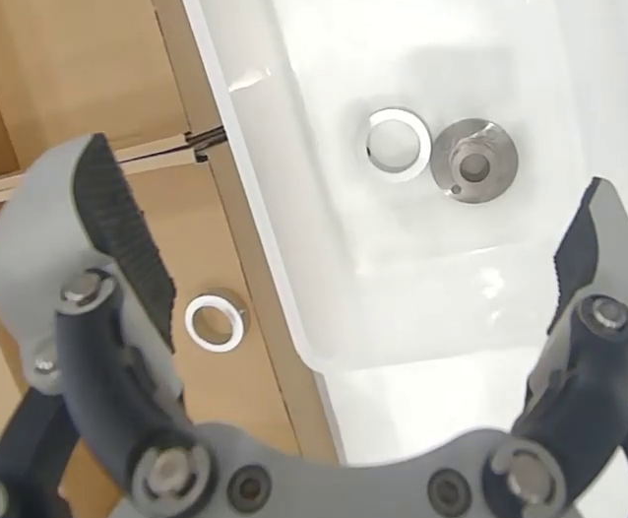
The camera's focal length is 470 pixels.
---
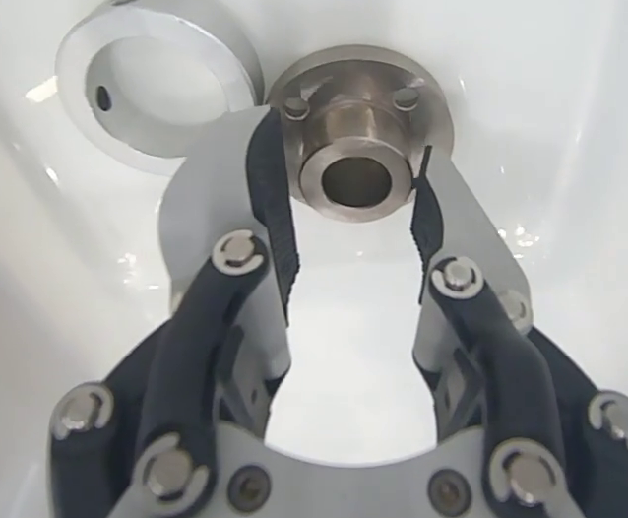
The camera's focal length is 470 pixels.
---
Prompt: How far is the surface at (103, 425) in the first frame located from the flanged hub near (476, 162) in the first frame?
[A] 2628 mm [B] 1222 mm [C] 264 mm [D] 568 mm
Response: [C]

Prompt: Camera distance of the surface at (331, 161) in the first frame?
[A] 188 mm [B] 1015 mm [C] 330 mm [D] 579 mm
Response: [C]

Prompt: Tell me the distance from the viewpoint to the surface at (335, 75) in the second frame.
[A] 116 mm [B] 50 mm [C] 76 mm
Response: [A]

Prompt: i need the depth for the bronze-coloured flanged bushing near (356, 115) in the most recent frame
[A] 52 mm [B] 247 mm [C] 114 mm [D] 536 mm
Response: [C]

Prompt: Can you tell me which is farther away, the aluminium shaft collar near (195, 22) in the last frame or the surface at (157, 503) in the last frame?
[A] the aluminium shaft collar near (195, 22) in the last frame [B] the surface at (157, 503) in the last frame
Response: [A]

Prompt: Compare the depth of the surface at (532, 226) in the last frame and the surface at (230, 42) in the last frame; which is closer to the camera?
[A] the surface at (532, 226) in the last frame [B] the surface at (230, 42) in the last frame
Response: [B]

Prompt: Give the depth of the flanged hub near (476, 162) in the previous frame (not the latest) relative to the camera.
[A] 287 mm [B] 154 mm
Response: [A]

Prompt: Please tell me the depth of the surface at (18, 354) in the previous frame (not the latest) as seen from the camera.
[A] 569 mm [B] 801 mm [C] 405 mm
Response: [C]

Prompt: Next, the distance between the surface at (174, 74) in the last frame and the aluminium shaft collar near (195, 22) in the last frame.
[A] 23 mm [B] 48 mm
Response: [A]

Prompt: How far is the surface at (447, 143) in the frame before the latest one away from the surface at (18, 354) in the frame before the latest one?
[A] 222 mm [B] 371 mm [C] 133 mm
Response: [B]

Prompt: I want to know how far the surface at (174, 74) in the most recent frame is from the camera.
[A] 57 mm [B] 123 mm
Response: [B]

